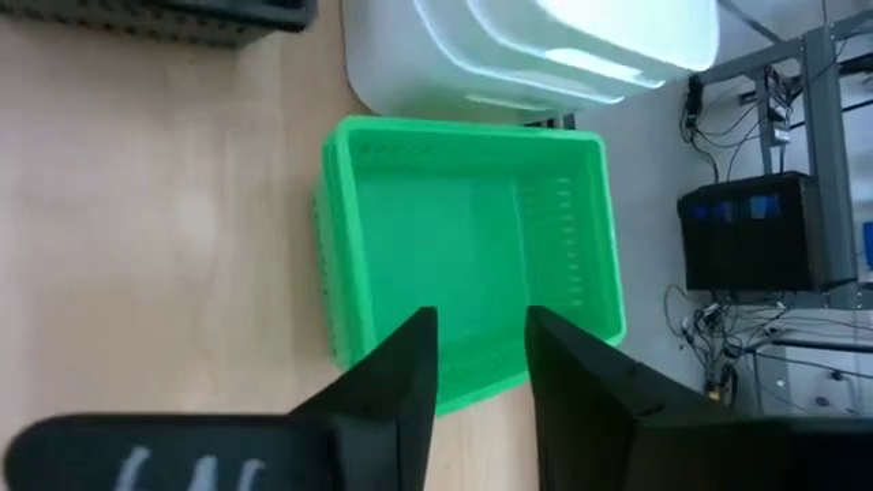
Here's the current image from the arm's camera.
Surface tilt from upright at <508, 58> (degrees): 6
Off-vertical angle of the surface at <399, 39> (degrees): 4
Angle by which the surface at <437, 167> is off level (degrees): 82
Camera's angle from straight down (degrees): 36
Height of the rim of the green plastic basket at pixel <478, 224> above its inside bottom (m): 0.058
